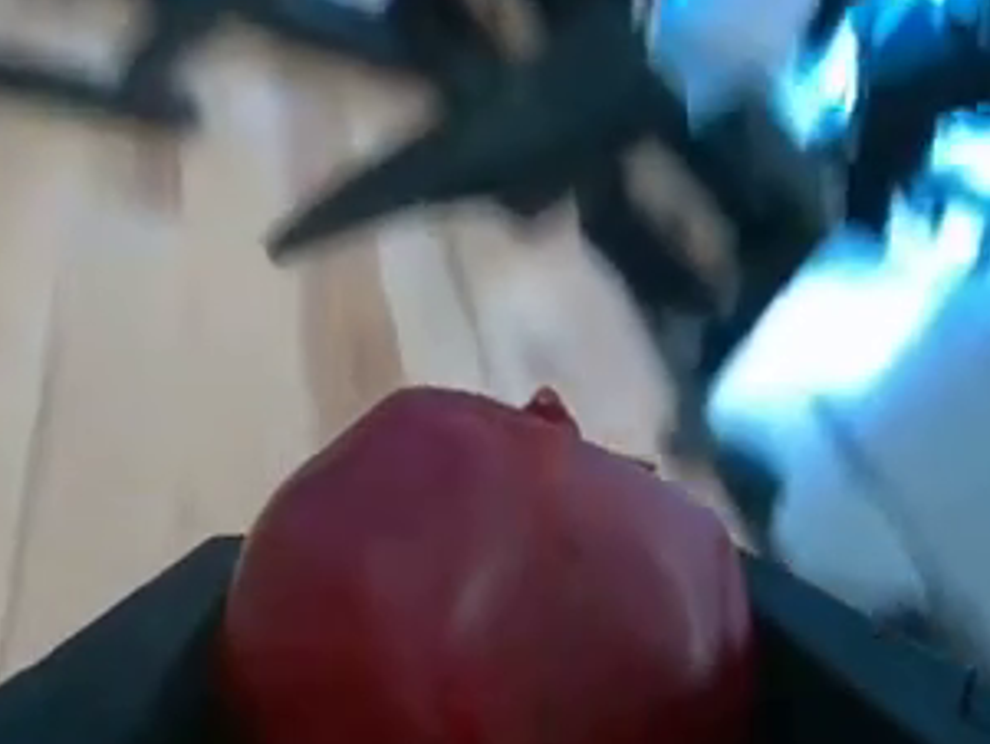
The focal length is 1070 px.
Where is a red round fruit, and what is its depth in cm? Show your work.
Pixel: (485, 633)
Opposite edges: (218, 669), (751, 685)
Apparent size = sqrt((751 - 218)^2 + (685 - 669)^2) = 533 px
Real size: about 4.1 cm
Depth = focal length * real size / apparent size = 1070 * 4.1 / 533 = 8.2 cm
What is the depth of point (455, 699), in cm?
7.5
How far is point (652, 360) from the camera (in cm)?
50.9
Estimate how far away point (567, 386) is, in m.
0.460
